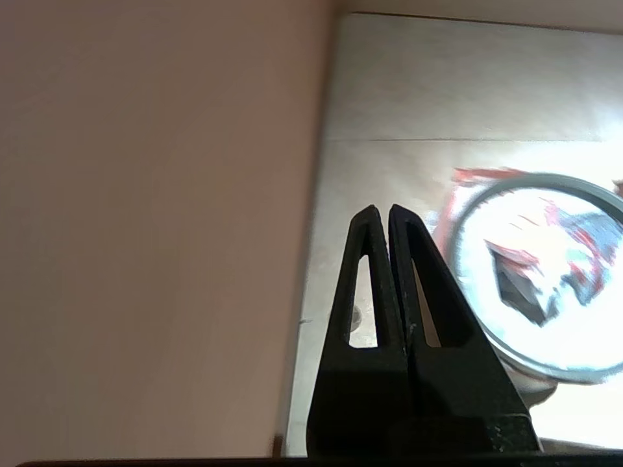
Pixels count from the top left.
### Distance of pixel (376, 70) from the lens, in cm?
106.6 cm.

### If I'm looking through this camera, how far away is pixel (597, 58), in cm?
97.1 cm.

### I want to know how far pixel (510, 82) is from pixel (597, 58). Measure in cm.
23.1 cm.

### Of pixel (391, 59) and pixel (398, 183), which lies nearer to the camera?
Pixel (398, 183).

### I'd like the distance from the camera to pixel (510, 82). Measure in cm.
97.4 cm.

### What's the distance from my viewpoint to pixel (453, 81), in cm?
100.4 cm.

### Could you estimate how far pixel (496, 112) is from the camera, in cm?
93.5 cm.

### Please estimate how far pixel (496, 112) lies from pixel (376, 70). Measure in cm.
32.1 cm.

